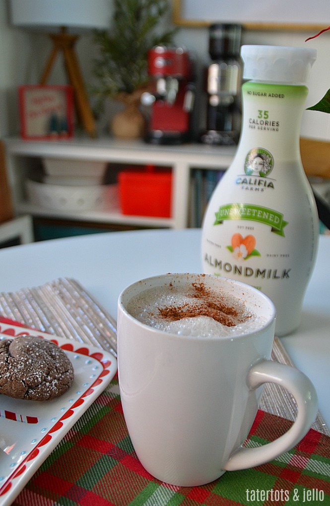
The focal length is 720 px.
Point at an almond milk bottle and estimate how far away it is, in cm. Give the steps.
Pixel: (266, 187)
Edge pixels: (274, 47), (276, 333)
Size in pixels = sqrt((276 - 274)^2 + (333 - 47)^2) = 286 px
Actual size: about 21.7 cm
Depth = focal length * actual size / size in pixels = 720 * 21.7 / 286 = 54.6 cm
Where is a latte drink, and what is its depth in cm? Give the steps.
Pixel: (193, 310)
Edge pixels: (129, 302), (262, 320)
Size in pixels = sqrt((262 - 129)^2 + (320 - 302)^2) = 134 px
Actual size: about 8.8 cm
Depth = focal length * actual size / size in pixels = 720 * 8.8 / 134 = 47.3 cm
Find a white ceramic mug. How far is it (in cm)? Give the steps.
Pixel: (202, 390)
Edge pixels: (132, 284), (252, 466)
Size in pixels = sqrt((252 - 132)^2 + (466 - 284)^2) = 218 px
Actual size: about 13.8 cm
Depth = focal length * actual size / size in pixels = 720 * 13.8 / 218 = 45.6 cm
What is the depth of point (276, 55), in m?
0.523
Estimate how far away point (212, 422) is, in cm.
45.5
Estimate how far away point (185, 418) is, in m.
0.454
